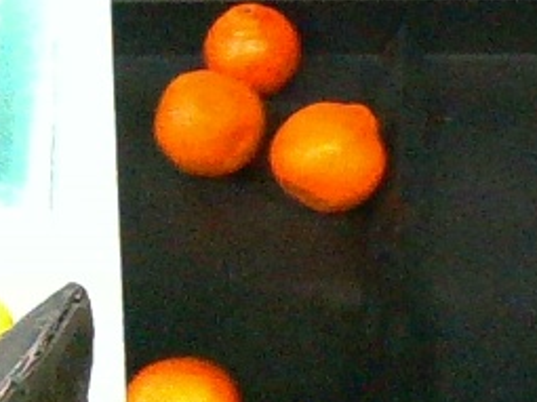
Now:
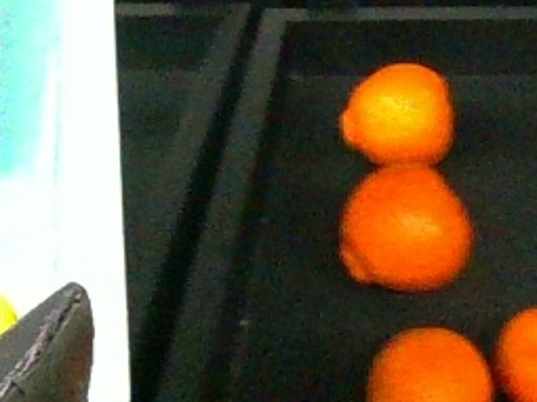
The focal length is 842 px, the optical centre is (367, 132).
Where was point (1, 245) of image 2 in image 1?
out of view
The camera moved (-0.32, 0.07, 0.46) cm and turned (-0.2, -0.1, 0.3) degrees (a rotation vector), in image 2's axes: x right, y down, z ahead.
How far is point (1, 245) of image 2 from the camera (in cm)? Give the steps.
Same point in image 1: out of view, so can't triangulate
Estimated depth ≈ 43.3 cm
